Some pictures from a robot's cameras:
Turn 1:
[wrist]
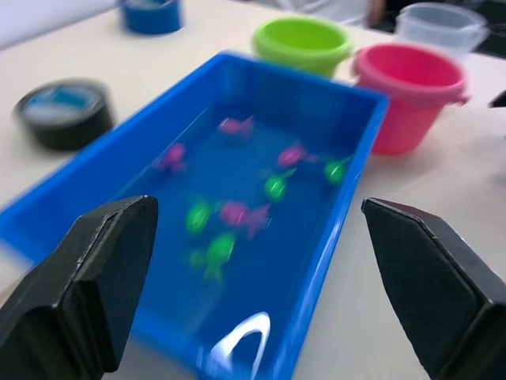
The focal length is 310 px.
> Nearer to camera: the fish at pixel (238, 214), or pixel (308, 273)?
pixel (308, 273)
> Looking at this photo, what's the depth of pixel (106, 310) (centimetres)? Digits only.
6.2
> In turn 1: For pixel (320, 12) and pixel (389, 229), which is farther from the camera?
pixel (320, 12)
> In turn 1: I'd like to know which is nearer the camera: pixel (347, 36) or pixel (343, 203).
pixel (343, 203)
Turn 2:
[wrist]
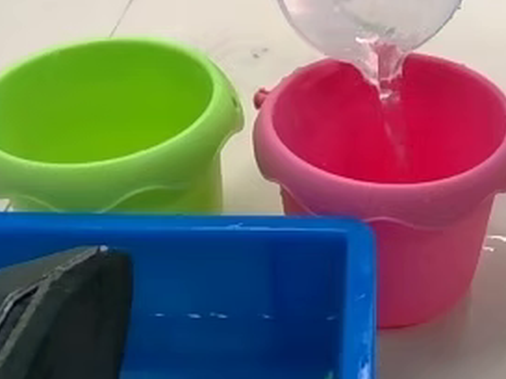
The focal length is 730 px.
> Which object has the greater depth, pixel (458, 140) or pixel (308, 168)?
pixel (458, 140)
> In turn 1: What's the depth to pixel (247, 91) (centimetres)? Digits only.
37.0
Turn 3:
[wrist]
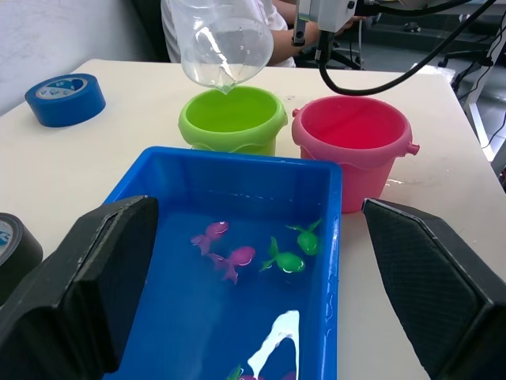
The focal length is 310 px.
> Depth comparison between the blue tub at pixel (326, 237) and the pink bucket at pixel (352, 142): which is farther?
pink bucket
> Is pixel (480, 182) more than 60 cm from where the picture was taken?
no
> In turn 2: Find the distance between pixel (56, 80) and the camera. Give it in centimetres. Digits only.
37.9
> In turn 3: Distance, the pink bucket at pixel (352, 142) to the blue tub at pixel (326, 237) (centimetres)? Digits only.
18.4
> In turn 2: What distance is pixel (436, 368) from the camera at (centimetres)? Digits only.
32.4
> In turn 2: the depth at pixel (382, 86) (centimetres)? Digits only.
33.8
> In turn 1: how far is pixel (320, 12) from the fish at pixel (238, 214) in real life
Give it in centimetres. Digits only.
84.7
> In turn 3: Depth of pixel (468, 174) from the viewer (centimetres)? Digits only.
39.2
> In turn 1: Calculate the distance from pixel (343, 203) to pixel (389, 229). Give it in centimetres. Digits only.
13.7
